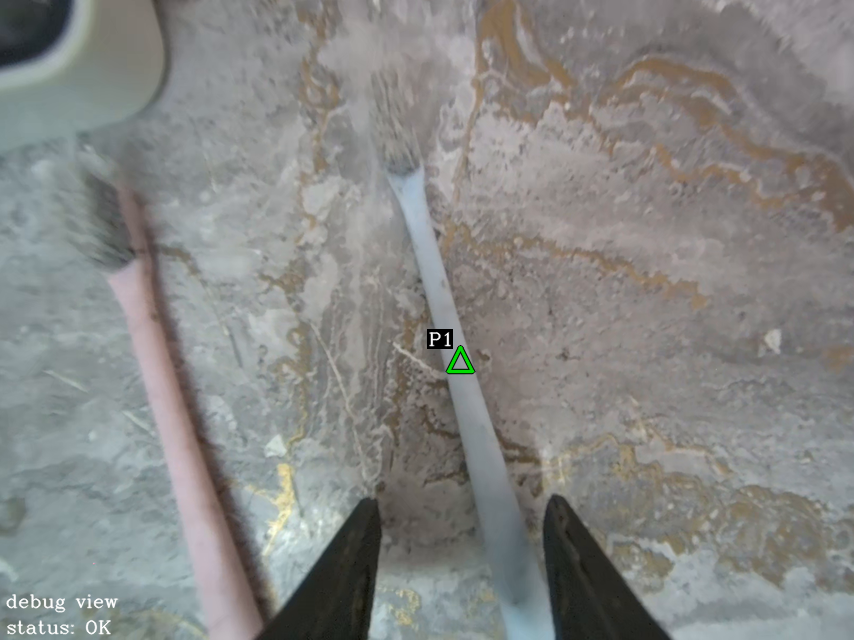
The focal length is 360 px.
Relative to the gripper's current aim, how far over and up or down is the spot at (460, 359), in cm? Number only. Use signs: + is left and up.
[0.2, 3.3]
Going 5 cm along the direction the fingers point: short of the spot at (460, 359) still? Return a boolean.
false
